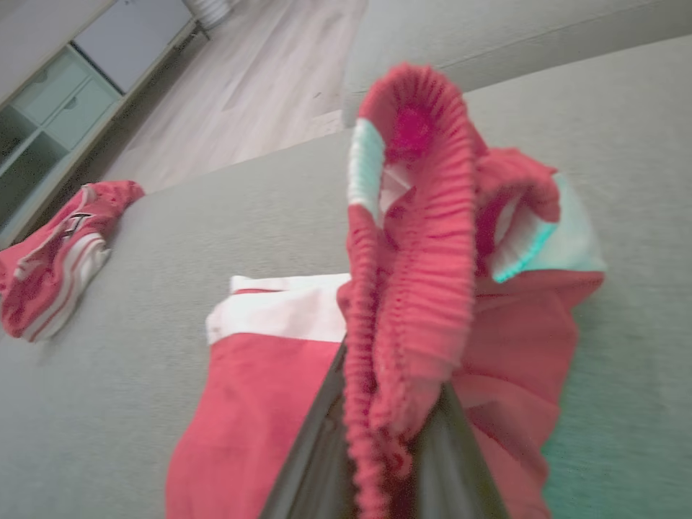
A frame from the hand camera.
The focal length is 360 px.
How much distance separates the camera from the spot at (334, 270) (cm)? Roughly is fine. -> Estimated at 23 cm.
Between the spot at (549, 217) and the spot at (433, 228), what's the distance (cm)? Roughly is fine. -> Estimated: 4 cm.
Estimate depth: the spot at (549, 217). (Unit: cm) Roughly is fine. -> It's roughly 9 cm from the lens.
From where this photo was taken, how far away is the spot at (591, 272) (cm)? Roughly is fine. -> Looks like 13 cm.
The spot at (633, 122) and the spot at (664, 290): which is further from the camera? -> It would be the spot at (633, 122).
